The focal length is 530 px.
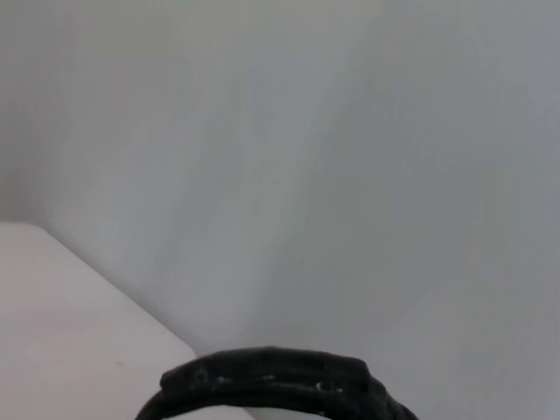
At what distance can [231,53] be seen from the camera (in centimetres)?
61.6

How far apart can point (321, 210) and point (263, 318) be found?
0.451 ft

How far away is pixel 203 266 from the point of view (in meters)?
0.64

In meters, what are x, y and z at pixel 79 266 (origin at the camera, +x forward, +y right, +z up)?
(0.761, -0.295, -0.079)

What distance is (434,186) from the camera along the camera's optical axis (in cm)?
46.1

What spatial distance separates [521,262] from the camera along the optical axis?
1.356 ft

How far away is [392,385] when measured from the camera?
47.8 cm

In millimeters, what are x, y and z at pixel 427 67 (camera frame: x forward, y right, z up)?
(468, 124, 126)

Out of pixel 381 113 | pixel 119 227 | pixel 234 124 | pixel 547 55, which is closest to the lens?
pixel 547 55

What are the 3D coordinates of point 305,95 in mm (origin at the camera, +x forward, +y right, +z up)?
(551, 21, 120)

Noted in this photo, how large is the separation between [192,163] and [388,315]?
1.023 ft

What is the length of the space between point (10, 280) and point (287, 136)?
38.7 cm

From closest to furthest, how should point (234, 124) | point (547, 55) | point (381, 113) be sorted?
point (547, 55) → point (381, 113) → point (234, 124)

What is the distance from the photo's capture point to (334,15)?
0.53m

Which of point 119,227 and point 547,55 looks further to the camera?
point 119,227

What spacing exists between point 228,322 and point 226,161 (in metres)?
0.19

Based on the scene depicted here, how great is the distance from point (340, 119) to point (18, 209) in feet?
2.18

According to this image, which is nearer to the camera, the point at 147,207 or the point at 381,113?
the point at 381,113

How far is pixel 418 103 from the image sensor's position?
47.3cm

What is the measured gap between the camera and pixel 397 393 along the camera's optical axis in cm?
47.5

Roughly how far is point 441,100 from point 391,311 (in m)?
0.19

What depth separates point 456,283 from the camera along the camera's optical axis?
44.6 centimetres

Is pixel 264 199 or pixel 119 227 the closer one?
pixel 264 199
